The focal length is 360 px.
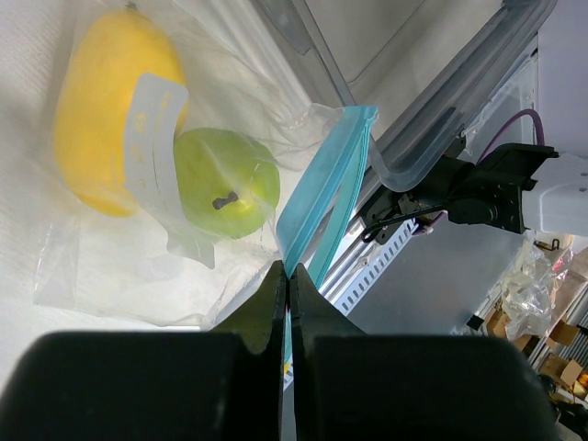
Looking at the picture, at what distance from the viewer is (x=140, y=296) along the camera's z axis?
0.966 ft

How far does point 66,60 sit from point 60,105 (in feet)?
0.09

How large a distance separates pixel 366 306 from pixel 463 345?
0.49 metres

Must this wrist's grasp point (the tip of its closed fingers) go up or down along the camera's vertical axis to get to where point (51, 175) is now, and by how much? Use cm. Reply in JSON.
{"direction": "up", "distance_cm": 5.0}

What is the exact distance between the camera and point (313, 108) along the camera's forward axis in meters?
0.33

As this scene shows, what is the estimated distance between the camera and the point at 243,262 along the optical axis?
34.7cm

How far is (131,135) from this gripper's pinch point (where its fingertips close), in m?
0.17

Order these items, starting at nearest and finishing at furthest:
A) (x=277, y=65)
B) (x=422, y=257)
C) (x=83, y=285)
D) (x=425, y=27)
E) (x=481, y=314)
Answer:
(x=83, y=285) < (x=277, y=65) < (x=425, y=27) < (x=422, y=257) < (x=481, y=314)

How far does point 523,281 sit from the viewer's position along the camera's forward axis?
0.77 m

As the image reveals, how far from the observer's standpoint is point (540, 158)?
13.53 inches

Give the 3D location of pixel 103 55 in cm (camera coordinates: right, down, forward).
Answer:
(-11.9, -10.5, 22.0)

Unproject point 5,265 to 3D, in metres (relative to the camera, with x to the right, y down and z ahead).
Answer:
(-0.188, 0.027, 0.231)

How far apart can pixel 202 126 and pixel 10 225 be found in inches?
5.76

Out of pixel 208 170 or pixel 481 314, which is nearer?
pixel 208 170

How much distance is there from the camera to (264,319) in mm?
85

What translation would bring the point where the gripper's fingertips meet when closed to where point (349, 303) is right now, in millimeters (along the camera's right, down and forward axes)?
(74, 86, 326)

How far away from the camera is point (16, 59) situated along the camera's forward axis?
0.657 ft

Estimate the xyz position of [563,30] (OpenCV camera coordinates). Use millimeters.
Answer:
(385, -278, 510)

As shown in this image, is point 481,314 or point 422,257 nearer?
point 422,257

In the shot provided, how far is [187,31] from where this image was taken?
0.815 feet

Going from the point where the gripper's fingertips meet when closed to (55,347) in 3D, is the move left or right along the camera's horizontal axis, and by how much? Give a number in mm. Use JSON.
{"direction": "left", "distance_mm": 20}

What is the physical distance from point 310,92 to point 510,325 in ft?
2.50

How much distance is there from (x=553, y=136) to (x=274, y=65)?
1.968 ft

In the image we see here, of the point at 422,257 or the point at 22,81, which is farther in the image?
the point at 422,257

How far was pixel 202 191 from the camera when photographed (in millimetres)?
291

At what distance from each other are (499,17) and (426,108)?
0.551ft

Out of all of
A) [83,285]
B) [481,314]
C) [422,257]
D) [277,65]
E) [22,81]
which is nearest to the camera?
[22,81]
